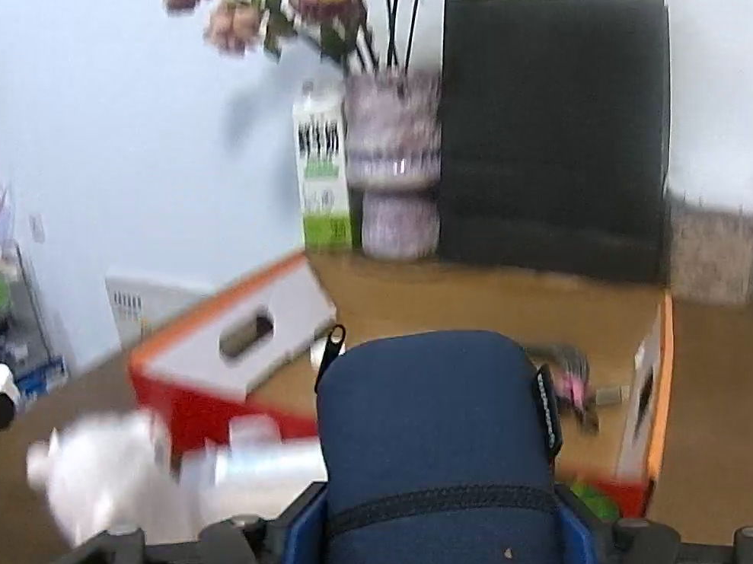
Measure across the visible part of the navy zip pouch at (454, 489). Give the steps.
True size ≈ 5.2 cm
Edges: (327, 489), (553, 490)
Apparent size = sqrt((553 - 327)^2 + (490 - 489)^2) = 226 px
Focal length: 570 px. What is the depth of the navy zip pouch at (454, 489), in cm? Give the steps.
Distance = focal length * true size / apparent size = 570 * 5.2 / 226 = 13.1 cm
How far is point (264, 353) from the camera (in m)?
0.45
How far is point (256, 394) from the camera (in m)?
0.43
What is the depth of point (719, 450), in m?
0.36
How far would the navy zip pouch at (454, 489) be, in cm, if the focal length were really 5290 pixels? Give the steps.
Distance = focal length * true size / apparent size = 5290 * 5.2 / 226 = 121.7 cm
